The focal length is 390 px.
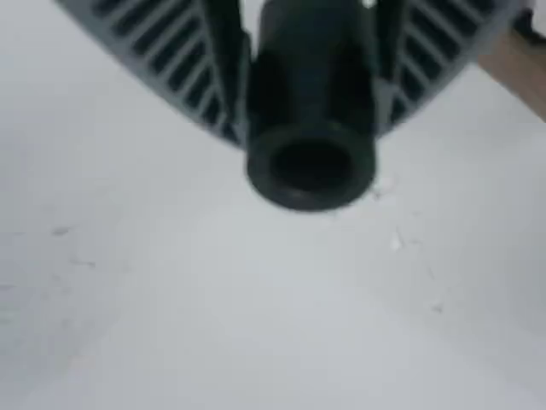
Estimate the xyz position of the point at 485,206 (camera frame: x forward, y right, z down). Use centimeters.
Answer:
(24.2, 13.5, 0.5)

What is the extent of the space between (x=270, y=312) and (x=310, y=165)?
7.89 inches

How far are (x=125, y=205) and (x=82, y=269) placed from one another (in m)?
0.056

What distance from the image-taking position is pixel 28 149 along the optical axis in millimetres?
221

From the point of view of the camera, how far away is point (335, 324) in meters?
0.273

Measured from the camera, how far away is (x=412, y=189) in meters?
0.236

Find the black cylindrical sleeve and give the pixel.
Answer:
[311, 128]

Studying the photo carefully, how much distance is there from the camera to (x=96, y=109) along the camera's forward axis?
21.3 centimetres

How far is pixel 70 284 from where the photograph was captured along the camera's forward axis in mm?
257

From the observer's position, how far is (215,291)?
261 mm

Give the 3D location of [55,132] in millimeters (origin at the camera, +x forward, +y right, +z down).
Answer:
(217, -119, -37)

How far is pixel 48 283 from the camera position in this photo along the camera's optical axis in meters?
0.256

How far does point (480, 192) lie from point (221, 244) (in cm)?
16.3

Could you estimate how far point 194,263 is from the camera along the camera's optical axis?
25.2 centimetres

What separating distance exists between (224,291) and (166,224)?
61mm
